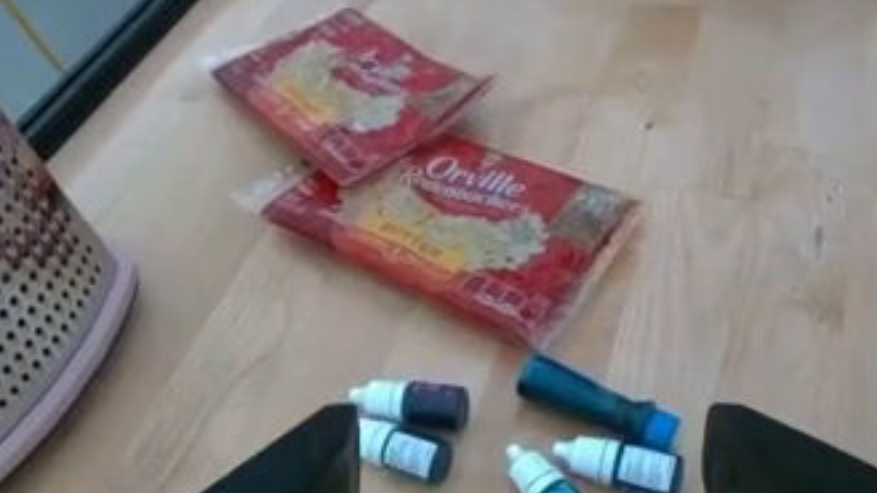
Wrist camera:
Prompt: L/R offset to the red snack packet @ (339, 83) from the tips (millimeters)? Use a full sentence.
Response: The off-center distance of the red snack packet @ (339, 83) from the gripper centerline is 74 mm left.

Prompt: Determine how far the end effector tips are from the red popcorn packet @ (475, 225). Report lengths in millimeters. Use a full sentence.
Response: The red popcorn packet @ (475, 225) is located 310 mm from the end effector's fingertips.

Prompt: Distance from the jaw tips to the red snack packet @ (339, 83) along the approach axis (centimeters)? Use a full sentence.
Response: The forward distance from the fingertips along the tool axis to the red snack packet @ (339, 83) is 40.6 cm.

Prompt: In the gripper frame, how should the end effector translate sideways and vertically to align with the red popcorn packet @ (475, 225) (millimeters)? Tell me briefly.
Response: The gripper should go 1 mm right and 60 mm down.

